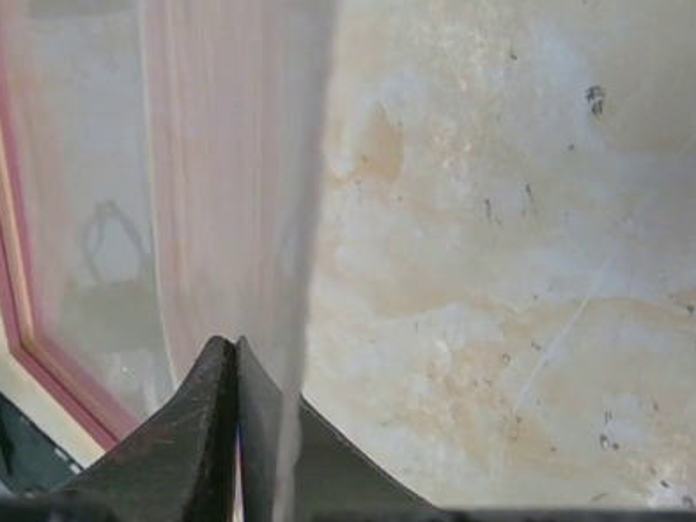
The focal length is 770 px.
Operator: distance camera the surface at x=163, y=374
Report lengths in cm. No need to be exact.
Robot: 33 centimetres
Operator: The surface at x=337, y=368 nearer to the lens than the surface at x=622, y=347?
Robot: no
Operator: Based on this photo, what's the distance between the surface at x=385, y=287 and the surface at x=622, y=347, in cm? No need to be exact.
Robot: 7 centimetres
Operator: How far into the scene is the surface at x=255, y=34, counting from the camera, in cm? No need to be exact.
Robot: 21 centimetres
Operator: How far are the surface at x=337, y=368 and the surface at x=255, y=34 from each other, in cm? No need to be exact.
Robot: 11 centimetres
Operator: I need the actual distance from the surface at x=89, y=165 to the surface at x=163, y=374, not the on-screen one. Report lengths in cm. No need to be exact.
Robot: 10 centimetres
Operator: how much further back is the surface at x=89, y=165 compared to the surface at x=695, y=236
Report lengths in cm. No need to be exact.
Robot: 14 centimetres
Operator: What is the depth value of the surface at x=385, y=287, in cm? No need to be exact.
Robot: 22 centimetres
